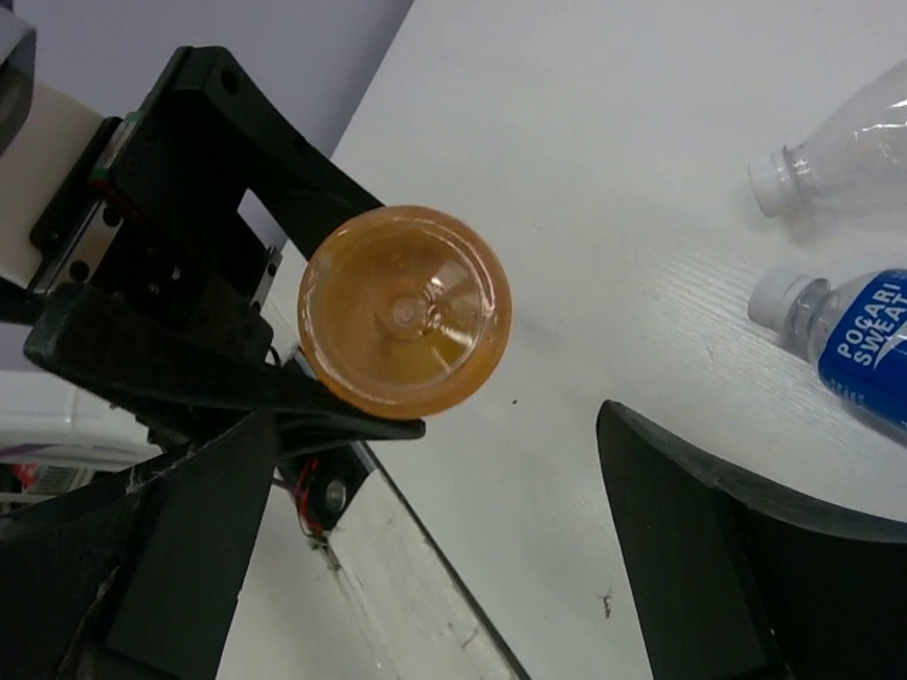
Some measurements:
Relative to the fingertips, is the blue-labelled bottle at pixel (848, 329) or the orange-filled plastic bottle at pixel (404, 293) nearer?

The orange-filled plastic bottle.

